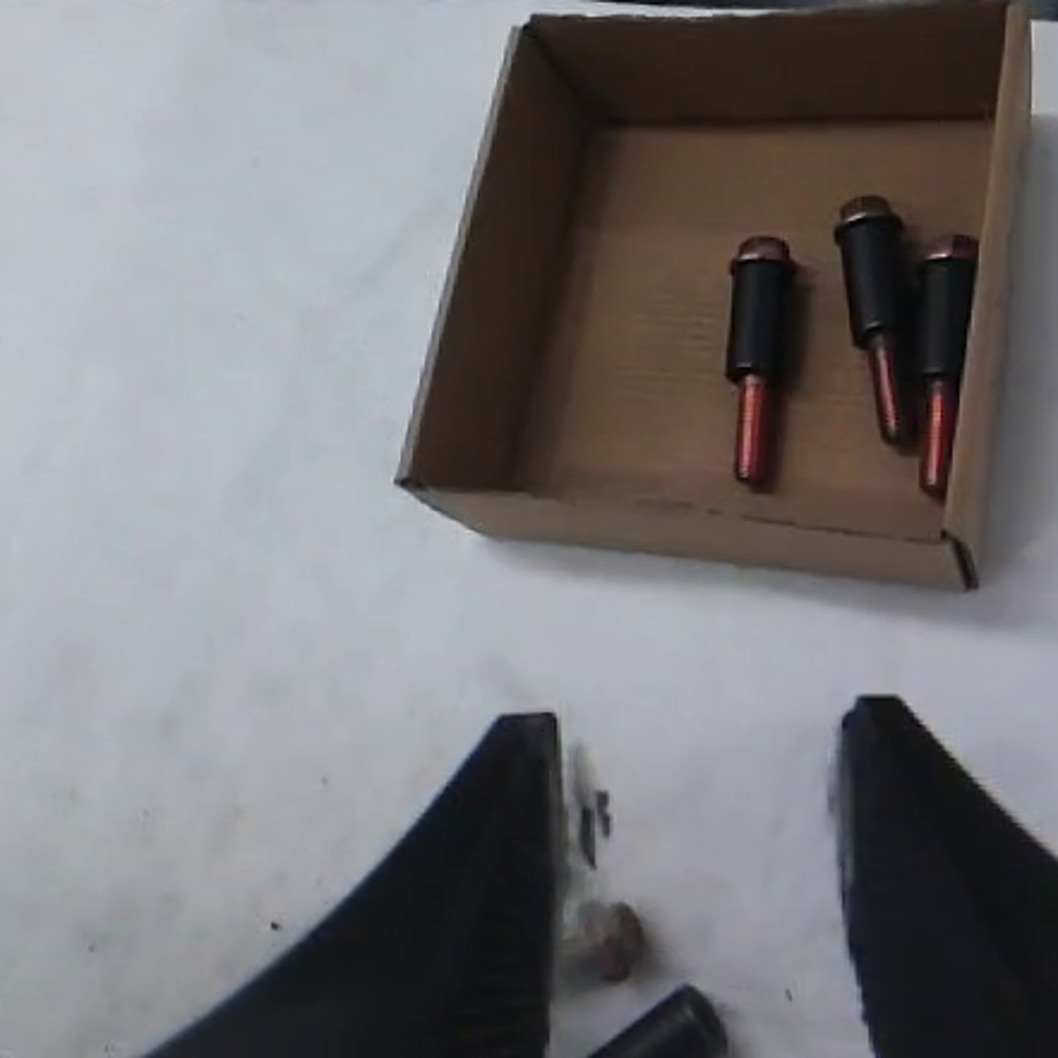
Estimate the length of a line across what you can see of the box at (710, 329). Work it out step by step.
Real size ≈ 15.5 cm
Opposite edges: (685, 554), (745, 15)
Size in pixels = √((745 - 685)² + (554 - 15)²) = 542 px
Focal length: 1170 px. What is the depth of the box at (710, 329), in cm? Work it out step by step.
Distance = focal length · real size / size in pixels = 1170 · 15.5 / 542 = 33.5 cm
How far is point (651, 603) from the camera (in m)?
0.335
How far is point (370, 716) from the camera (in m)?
0.348
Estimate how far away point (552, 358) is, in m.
0.371
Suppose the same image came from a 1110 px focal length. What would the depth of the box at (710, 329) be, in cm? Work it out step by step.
Distance = focal length · real size / size in pixels = 1110 · 15.5 / 542 = 31.7 cm
